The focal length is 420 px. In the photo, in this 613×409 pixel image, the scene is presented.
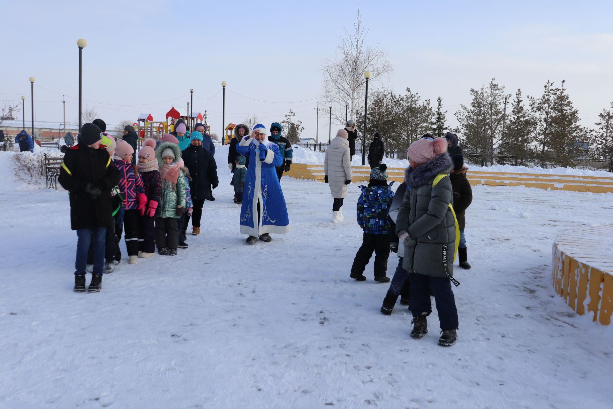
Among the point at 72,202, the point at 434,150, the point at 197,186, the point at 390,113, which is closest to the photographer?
the point at 434,150

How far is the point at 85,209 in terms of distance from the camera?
3.98m

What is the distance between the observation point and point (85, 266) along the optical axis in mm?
4102

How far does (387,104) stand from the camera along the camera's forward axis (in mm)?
34625

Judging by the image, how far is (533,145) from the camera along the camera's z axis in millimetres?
32156

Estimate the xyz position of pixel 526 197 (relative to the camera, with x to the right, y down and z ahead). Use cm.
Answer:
(701, -22, 1349)

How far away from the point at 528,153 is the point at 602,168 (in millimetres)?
5722

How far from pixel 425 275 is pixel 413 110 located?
1341 inches

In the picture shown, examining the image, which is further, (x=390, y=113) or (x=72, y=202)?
(x=390, y=113)

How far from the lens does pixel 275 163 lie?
20.2ft

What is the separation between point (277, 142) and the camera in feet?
27.5

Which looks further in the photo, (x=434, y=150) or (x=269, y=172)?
(x=269, y=172)

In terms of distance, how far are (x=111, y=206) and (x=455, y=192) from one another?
368 centimetres

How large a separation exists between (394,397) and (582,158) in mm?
37587

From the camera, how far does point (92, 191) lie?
392 centimetres

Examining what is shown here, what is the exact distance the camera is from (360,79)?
35.0 meters

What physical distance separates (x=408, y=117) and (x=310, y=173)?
68.0ft

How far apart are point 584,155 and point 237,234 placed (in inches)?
1327

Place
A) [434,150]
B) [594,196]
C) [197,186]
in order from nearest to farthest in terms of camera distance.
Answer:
[434,150]
[197,186]
[594,196]

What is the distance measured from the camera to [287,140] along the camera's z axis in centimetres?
877

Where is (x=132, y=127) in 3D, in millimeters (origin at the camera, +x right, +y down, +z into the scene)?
(-3570, -1577, 8695)

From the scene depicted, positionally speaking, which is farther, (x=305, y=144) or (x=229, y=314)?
(x=305, y=144)

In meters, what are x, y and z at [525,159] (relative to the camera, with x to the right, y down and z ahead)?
(16.64, -3.40, 32.09)
